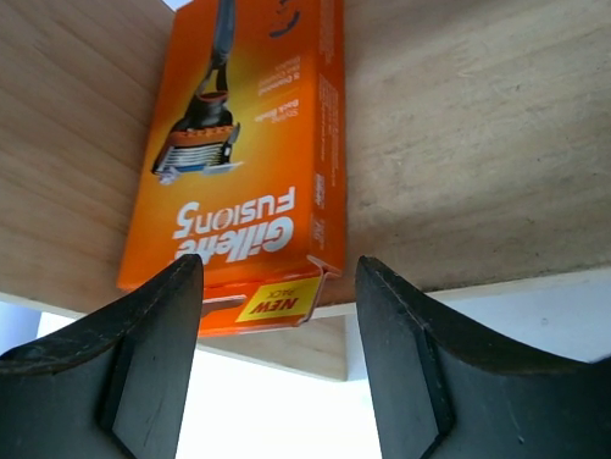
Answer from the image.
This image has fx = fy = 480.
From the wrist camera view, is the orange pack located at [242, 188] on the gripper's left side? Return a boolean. true
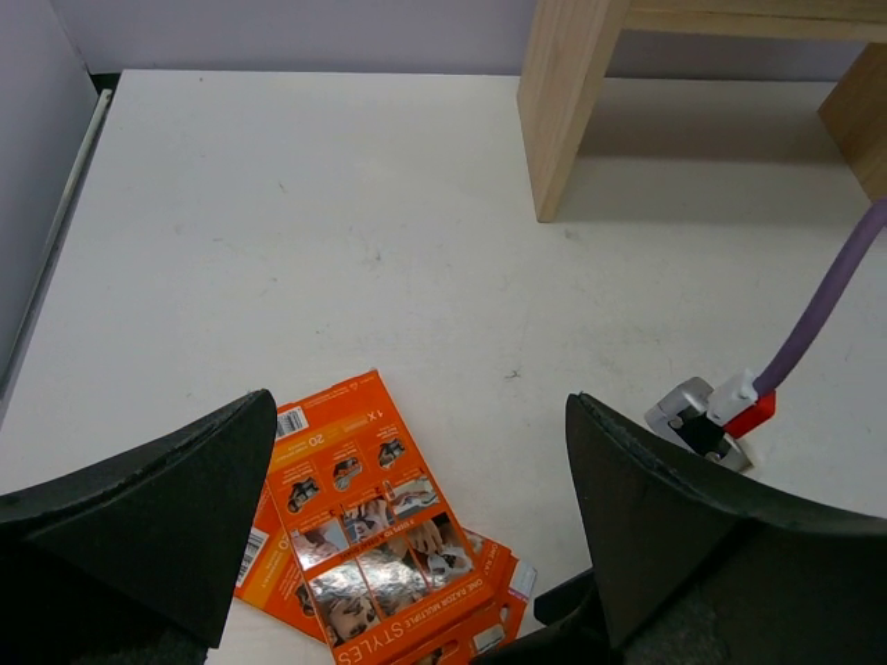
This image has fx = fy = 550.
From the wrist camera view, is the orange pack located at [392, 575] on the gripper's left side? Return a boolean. true
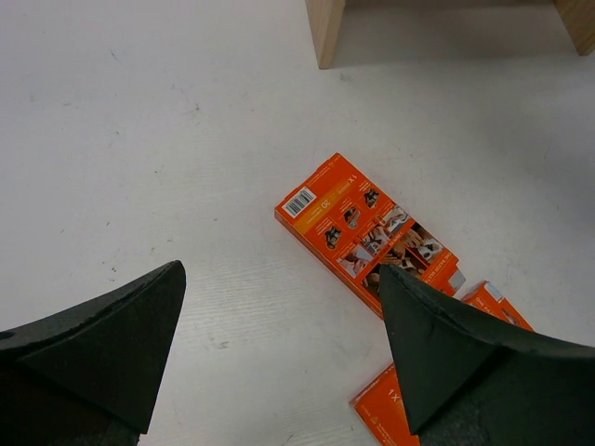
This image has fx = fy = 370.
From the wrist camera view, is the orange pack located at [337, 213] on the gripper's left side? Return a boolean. false
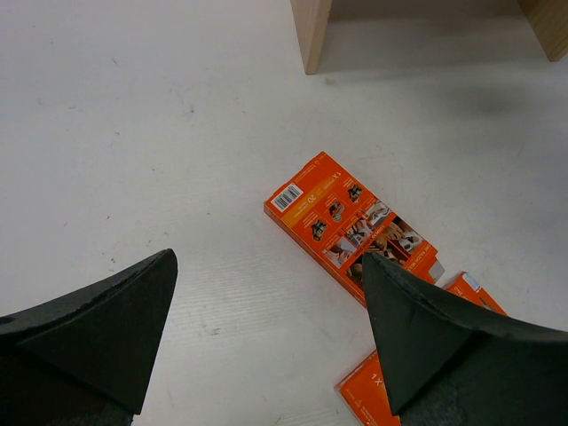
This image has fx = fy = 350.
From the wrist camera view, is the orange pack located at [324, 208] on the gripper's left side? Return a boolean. false
